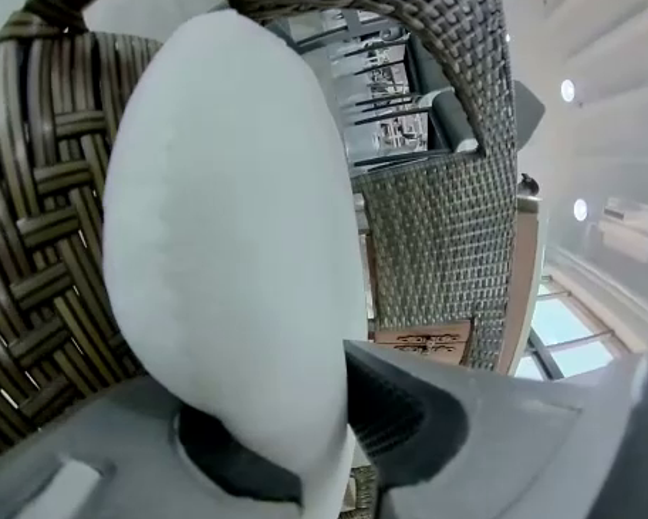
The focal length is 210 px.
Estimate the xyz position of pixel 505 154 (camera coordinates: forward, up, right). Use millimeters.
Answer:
(229, 143, 258)

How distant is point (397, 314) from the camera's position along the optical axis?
1.138ft

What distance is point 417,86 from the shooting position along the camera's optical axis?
947mm

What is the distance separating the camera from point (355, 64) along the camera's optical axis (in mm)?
1151

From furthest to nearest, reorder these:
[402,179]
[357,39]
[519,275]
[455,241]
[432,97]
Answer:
[357,39] → [432,97] → [519,275] → [455,241] → [402,179]

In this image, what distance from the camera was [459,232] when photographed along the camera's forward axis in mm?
296

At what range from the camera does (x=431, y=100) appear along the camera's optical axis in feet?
2.798

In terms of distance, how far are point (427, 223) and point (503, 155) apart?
0.153 metres

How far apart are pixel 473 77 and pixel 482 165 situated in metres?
0.129

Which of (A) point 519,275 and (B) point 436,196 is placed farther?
(A) point 519,275

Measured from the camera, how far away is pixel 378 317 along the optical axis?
0.352m

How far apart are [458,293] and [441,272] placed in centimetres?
5.4

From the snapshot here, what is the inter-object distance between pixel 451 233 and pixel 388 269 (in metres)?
0.111

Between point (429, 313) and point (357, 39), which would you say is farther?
point (357, 39)

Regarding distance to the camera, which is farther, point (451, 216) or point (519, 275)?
point (519, 275)

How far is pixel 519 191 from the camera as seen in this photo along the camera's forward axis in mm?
270

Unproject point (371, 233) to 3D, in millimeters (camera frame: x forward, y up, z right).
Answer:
(308, 37, 70)

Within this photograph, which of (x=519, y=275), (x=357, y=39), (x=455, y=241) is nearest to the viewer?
(x=455, y=241)

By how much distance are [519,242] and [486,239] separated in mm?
122

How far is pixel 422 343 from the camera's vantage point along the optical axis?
475 millimetres

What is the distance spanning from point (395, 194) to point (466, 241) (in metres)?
0.145

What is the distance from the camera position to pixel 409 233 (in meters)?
0.300

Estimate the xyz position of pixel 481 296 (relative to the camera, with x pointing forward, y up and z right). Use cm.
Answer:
(32.7, -6.9, 27.2)
